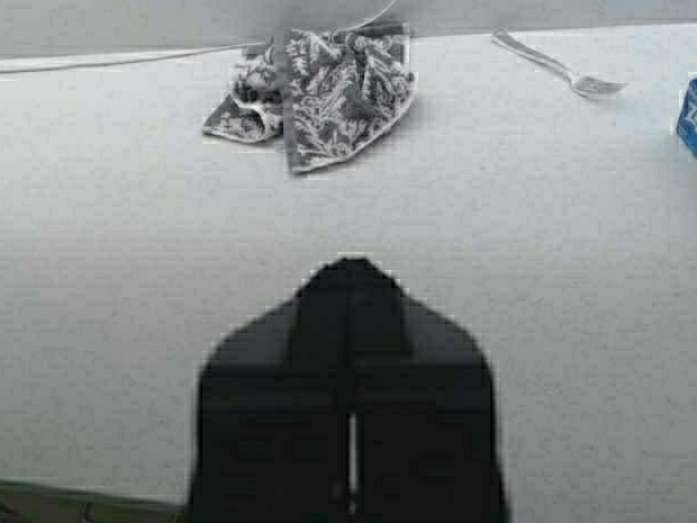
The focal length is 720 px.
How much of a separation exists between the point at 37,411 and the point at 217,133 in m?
0.329

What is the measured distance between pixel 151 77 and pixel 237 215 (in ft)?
0.895

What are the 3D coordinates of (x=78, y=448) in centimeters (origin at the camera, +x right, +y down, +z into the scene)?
(-21.7, 15.0, 59.3)

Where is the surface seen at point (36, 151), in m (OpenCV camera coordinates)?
(-0.354, -0.126, 0.832)

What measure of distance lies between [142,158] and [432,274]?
1.183 ft

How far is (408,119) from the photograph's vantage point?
731 mm

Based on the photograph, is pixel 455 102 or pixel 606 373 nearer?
pixel 606 373

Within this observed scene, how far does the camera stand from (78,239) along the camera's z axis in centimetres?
73.5

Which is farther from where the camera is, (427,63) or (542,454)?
(427,63)

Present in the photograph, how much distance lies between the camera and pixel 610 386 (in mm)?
524

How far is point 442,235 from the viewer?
63.7 cm

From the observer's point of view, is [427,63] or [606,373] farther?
[427,63]

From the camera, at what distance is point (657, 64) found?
2.304 feet

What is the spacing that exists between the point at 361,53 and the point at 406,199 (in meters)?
0.174

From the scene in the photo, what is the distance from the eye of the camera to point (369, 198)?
0.681 m

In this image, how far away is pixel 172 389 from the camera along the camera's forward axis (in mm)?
605

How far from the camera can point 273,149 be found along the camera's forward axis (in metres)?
0.751

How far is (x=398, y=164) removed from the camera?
69.8cm

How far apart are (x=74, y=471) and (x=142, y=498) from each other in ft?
0.218

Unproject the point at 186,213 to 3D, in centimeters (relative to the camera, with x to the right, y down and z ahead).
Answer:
(-16.0, -4.8, 72.3)

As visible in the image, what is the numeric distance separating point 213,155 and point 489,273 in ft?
1.078
